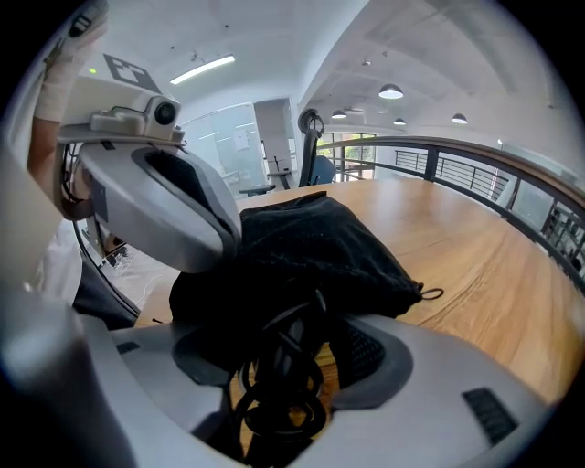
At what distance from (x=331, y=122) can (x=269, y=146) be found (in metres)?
2.510

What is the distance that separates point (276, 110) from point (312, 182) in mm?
4554

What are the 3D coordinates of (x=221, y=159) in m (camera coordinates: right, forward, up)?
(-1.700, 2.796, 1.864)

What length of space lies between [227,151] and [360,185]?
342.7cm

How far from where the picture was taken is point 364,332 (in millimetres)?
62

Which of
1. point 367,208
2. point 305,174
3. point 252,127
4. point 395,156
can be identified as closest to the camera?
point 367,208

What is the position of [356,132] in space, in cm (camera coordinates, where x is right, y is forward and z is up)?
(246.1, 426.3, 409.2)

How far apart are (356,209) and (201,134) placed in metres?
3.883

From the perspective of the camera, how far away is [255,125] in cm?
255.6

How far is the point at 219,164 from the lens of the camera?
2846 mm

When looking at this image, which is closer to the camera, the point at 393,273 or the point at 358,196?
the point at 393,273

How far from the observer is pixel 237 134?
2.594 m

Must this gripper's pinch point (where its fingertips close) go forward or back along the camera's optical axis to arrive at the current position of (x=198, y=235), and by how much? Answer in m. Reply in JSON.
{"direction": "back", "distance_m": 0.056}

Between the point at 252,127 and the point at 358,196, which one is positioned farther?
the point at 252,127

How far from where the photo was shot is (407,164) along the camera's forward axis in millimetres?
4316

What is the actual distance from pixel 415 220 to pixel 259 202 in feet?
1.393

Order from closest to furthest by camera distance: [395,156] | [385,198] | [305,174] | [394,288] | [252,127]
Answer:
1. [394,288]
2. [385,198]
3. [305,174]
4. [252,127]
5. [395,156]

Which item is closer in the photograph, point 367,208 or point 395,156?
point 367,208

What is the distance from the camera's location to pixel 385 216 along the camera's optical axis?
10.11 inches

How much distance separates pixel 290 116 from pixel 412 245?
3.852 metres

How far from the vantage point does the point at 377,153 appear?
473.5 centimetres

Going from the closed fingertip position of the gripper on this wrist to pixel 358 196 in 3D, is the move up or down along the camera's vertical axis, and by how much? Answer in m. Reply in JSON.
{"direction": "up", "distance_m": 0.171}

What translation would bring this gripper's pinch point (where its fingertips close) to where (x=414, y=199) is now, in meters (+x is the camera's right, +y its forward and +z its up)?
(0.360, 0.209, 0.164)

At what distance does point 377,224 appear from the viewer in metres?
0.236

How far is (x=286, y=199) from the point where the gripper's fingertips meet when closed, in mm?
356

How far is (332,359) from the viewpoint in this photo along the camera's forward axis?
87 mm

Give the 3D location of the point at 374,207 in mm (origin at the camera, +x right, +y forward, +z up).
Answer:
(192, 295, 71)
